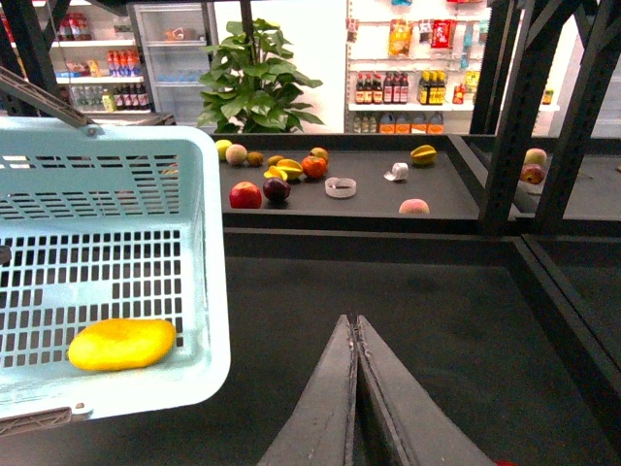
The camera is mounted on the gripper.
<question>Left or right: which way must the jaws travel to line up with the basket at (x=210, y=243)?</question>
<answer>Left</answer>
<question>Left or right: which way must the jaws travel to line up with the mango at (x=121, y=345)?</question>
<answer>Left</answer>
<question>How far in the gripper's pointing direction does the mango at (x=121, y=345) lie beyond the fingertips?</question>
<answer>9.8 in</answer>
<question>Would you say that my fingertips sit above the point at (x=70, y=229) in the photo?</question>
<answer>No</answer>
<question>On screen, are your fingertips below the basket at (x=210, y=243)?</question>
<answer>Yes</answer>
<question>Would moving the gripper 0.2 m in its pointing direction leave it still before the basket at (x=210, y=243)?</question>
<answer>Yes</answer>
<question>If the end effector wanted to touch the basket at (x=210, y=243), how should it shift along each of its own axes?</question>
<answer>4.3 in to the left, then 5.0 in down, then 9.9 in forward</answer>
